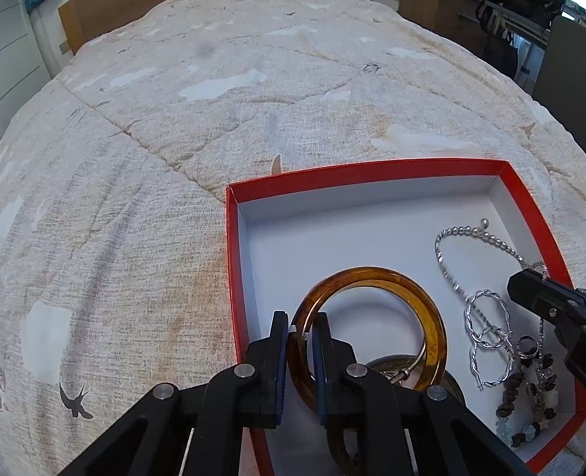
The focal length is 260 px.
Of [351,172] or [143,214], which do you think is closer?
[351,172]

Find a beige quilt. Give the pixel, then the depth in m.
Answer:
(164, 175), 0.199 m

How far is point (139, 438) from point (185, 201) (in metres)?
0.160

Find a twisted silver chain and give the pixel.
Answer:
(488, 333)

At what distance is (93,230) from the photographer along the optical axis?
0.563ft

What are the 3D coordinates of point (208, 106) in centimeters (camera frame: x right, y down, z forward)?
(-9.5, -14.9, 25.8)

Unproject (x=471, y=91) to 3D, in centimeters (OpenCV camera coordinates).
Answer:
(27.0, -23.1, 28.4)

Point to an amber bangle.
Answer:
(432, 316)

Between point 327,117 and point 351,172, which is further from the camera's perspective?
point 327,117

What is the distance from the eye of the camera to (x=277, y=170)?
188 mm

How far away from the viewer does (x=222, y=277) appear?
0.146m

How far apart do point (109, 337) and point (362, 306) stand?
0.513ft

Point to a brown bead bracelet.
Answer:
(513, 392)

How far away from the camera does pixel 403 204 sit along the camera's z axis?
16.7cm

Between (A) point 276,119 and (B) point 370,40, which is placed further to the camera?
(B) point 370,40

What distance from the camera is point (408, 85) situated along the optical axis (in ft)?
0.930

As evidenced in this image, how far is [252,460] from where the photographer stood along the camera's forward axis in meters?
0.093

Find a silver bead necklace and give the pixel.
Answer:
[462,233]

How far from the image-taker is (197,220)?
169 mm

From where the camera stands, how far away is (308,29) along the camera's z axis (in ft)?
1.502

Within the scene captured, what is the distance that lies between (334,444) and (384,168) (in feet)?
0.491

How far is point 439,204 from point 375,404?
155 mm
